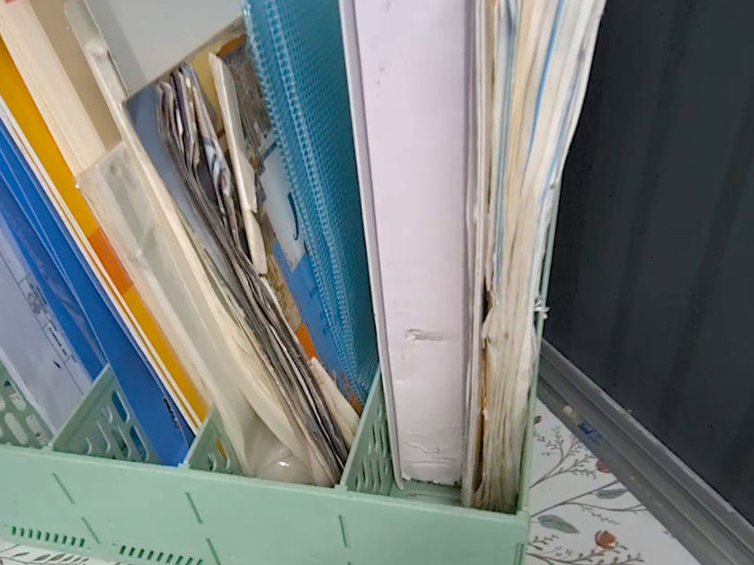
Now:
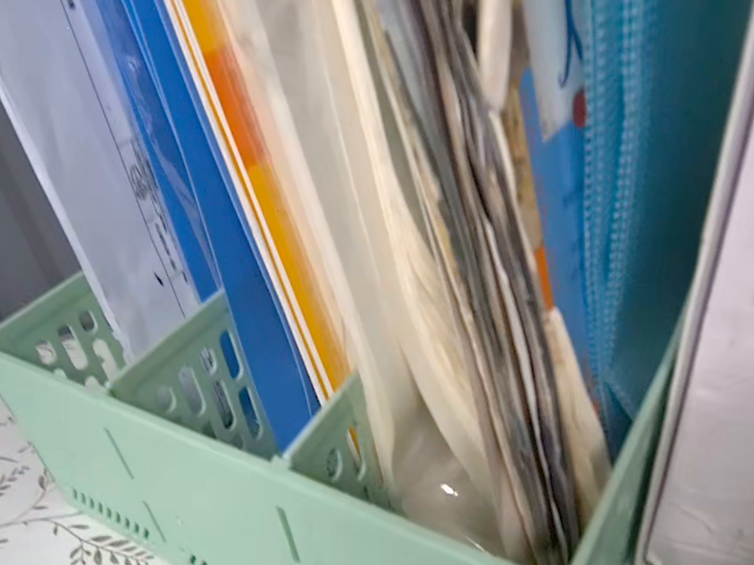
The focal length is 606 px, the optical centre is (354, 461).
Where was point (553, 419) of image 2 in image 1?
[325, 411]
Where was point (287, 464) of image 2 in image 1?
[187, 466]
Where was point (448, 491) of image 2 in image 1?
[283, 465]
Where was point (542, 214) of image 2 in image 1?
[299, 307]
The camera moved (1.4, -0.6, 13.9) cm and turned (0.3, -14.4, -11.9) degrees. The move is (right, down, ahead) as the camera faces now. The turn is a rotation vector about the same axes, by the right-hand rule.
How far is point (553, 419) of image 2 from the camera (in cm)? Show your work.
Match in image 1: (325, 411)
Lens distortion: small
With the camera's turn undone = (325, 411) rotated by (-0.3, 14.4, 11.9) degrees = (489, 424)
Parallax in x = 489 - 553 = -64 px
Pixels from centre = 489 - 354 = 135 px
Depth = (focal length * move right - pixels from centre * move ahead) / parallax = (606 * 1.4 - 135 * 13.9) / (-64) = (848.4 - 1876.5) / (-64) = -1028.1 / (-64) = 16.1 cm
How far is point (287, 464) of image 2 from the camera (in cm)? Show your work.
Match in image 1: (187, 466)
Lens distortion: small
With the camera's turn undone = (187, 466) rotated by (-0.3, 14.4, 11.9) degrees = (344, 451)
Parallax in x = 344 - 287 = 57 px
Pixels from centre = 344 - 354 = -10 px
Depth = (focal length * move right - pixels from centre * move ahead) / parallax = (606 * 1.4 - (-10) * 13.9) / 57 = (848.4 - (-139)) / 57 = 987.4 / 57 = 17.3 cm
